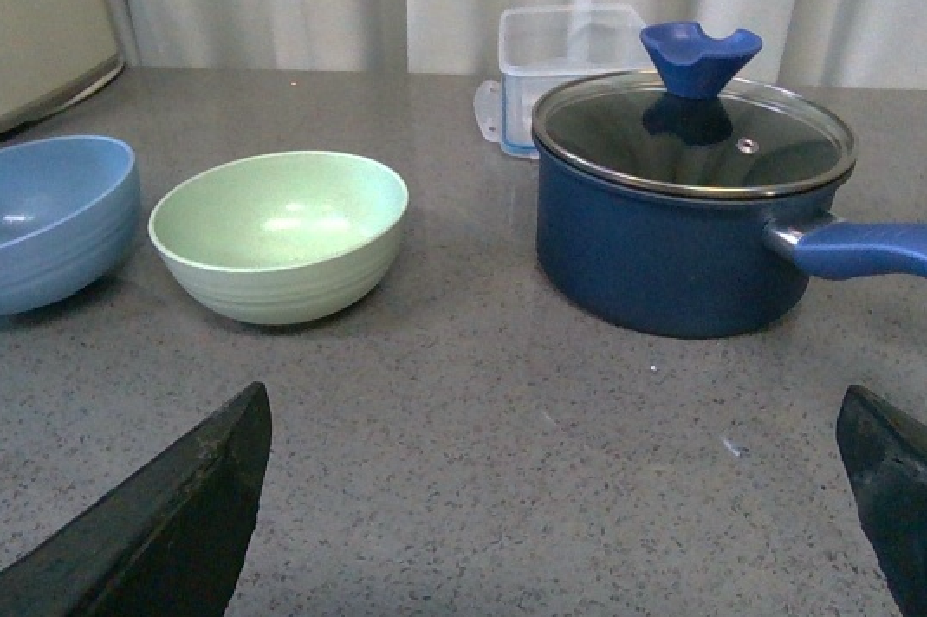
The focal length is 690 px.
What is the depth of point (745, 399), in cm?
31.7
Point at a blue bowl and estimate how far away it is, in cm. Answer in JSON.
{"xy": [42, 238], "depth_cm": 32.2}
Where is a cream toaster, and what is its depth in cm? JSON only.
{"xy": [23, 44], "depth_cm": 59.2}
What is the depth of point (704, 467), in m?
0.283
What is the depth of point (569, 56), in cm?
72.3
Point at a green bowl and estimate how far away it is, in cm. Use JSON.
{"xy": [281, 238], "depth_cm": 41.8}
